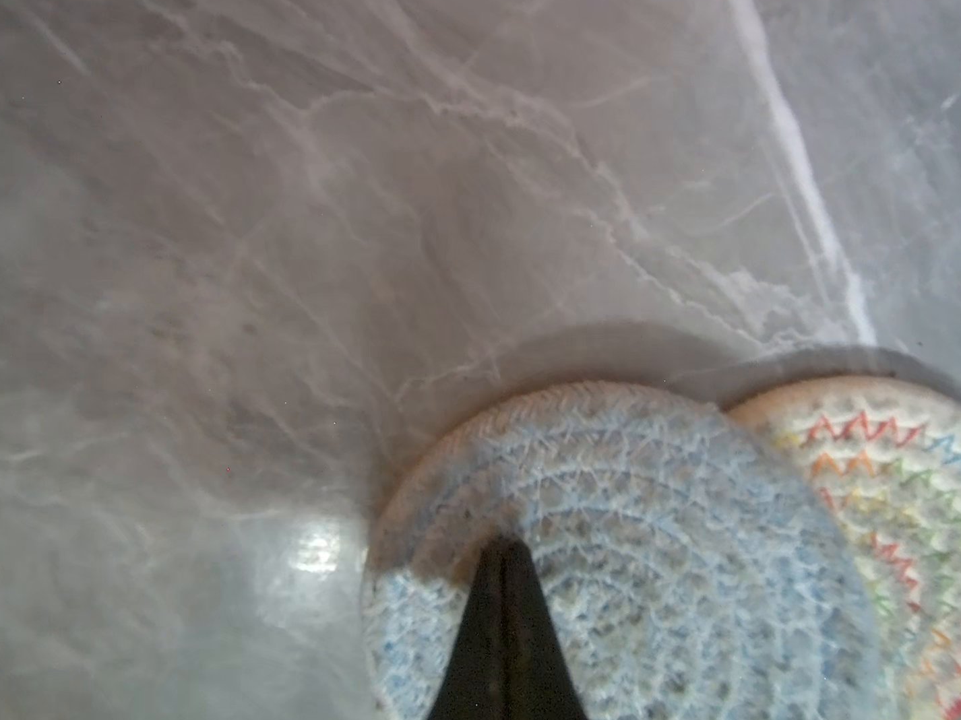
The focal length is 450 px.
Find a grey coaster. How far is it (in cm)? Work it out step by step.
Position in the image: (713, 609)
Edges: (369, 553), (847, 553)
Size in the image = 847 - 369 = 478 px
Real size ≈ 9.5 cm
Distance = focal length × real size / size in the image = 450 × 9.5 / 478 = 8.9 cm
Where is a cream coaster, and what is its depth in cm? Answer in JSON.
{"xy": [910, 472], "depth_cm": 10.0}
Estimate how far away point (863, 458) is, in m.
0.10
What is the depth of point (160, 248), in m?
0.08
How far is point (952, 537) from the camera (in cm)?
10.5
